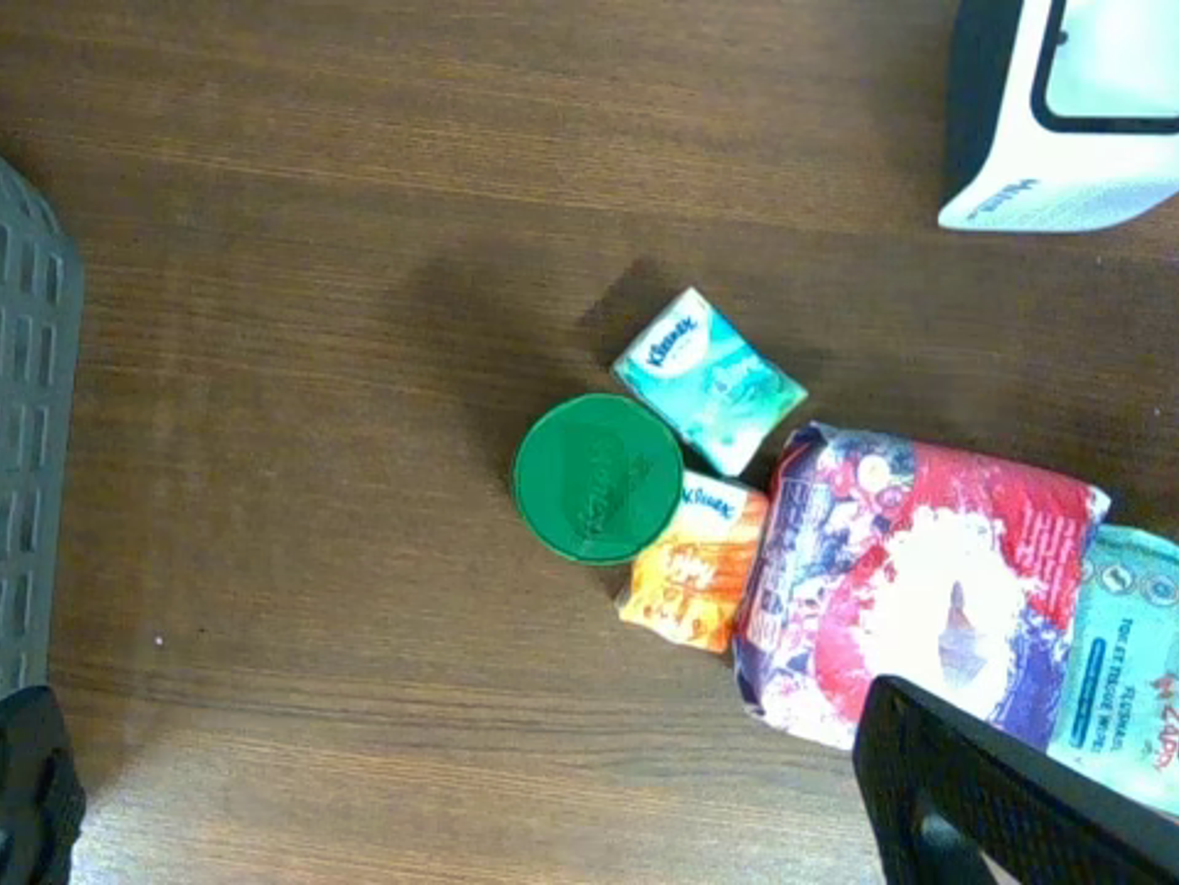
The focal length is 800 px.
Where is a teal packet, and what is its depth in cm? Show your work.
Pixel: (688, 367)
Endpoints: (648, 327), (765, 433)
Span in the image = sqrt((765 - 648)^2 + (433 - 327)^2) = 158 px
Real span ≈ 7.0 cm
Depth = focal length * real span / span in the image = 800 * 7.0 / 158 = 35.4 cm
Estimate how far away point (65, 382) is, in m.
0.390
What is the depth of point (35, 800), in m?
0.089
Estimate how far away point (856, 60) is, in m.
0.392
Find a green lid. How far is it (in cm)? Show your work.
Pixel: (600, 468)
Endpoints: (539, 537), (657, 419)
Span in the image = sqrt((657 - 539)^2 + (537 - 419)^2) = 167 px
Real span ≈ 6.5 cm
Depth = focal length * real span / span in the image = 800 * 6.5 / 167 = 31.1 cm
